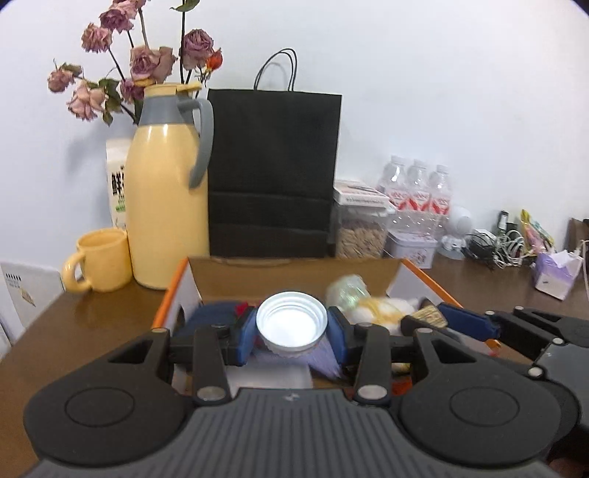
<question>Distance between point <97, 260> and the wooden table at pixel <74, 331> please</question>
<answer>Around 12.2 cm, point to point.</answer>
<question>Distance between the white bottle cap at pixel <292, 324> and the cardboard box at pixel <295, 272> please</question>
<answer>Around 25.4 cm, point to point.</answer>
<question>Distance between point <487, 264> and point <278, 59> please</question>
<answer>Around 72.7 cm, point to point.</answer>
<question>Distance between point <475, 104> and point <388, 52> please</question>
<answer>Around 28.2 cm, point to point.</answer>
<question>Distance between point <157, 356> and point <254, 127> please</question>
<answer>Around 47.1 cm, point to point.</answer>
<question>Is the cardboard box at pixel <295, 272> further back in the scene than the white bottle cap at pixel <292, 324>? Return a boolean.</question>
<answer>true</answer>
